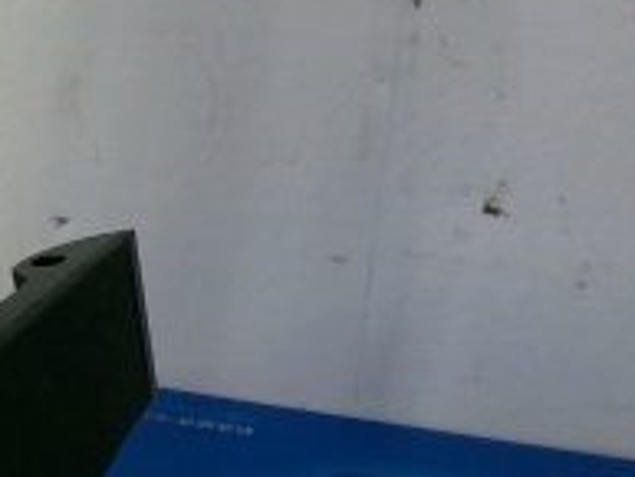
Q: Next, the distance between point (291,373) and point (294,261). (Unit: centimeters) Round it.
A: About 4 centimeters, straight-line.
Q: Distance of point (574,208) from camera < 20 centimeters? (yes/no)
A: no
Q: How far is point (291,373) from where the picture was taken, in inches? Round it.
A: It's roughly 11 inches from the lens.
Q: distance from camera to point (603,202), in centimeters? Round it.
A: I'd say 24 centimeters.
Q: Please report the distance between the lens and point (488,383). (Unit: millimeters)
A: 259 millimeters.
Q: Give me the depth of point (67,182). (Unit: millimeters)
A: 271 millimeters from the camera.
